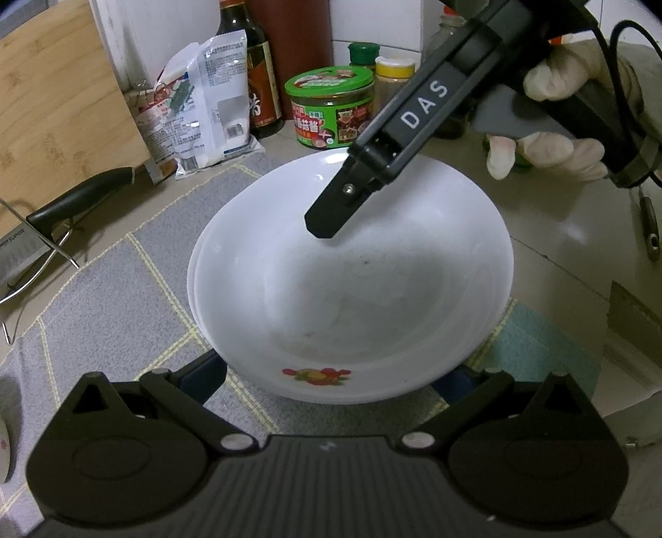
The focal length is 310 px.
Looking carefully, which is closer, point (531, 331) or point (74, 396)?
point (74, 396)

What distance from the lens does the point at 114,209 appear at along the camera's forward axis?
12.48 inches

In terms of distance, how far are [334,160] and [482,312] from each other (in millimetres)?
147

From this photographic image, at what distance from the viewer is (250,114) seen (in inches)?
13.36

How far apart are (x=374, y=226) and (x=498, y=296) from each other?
10.0 centimetres

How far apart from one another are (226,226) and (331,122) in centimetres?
19.0

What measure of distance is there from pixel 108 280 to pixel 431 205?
28.6cm

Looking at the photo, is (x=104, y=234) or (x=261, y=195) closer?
(x=261, y=195)

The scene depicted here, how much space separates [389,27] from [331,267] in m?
0.344

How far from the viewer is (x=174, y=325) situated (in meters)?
0.209

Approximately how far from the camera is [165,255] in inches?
9.99

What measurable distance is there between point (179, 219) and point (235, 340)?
0.635 feet

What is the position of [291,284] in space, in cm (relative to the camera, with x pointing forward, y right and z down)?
(18.8, -2.2, 0.4)

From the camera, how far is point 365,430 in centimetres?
15.9

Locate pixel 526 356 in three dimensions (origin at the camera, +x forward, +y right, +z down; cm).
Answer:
(17.2, 13.4, 5.4)

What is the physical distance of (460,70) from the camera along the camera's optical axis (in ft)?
0.274

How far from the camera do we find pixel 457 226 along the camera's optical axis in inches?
6.77

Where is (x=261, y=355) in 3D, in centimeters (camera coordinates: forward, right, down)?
(14.5, -3.3, 3.8)

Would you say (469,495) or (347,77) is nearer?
(469,495)

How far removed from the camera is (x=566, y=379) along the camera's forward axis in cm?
7.2

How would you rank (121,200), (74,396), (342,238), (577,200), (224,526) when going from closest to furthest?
(224,526) < (74,396) < (342,238) < (577,200) < (121,200)

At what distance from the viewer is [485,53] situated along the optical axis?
3.10 inches

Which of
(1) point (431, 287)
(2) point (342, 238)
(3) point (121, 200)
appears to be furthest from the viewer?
(3) point (121, 200)
